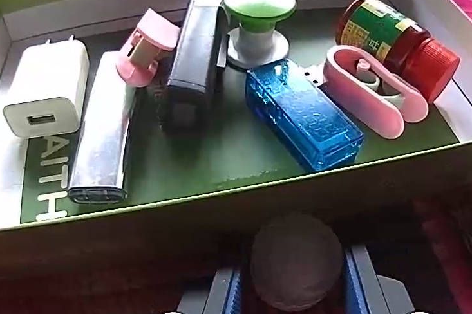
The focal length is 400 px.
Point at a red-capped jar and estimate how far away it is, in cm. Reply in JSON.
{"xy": [372, 26], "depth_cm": 17.4}
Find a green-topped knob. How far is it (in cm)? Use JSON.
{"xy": [257, 5], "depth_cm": 16.7}
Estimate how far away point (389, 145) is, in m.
0.167
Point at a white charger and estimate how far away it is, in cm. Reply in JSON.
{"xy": [46, 92], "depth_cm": 13.4}
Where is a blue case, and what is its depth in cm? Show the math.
Position in the image: (315, 130)
Opposite edges: (278, 136), (323, 93)
Span in the image = √((323 − 278)² + (136 − 93)²) = 62 px
Actual span ≈ 2.4 cm
Distance = focal length × actual span ÷ span in the image = 400 × 2.4 ÷ 62 = 15.5 cm
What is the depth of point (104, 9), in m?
0.188
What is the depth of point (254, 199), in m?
0.107
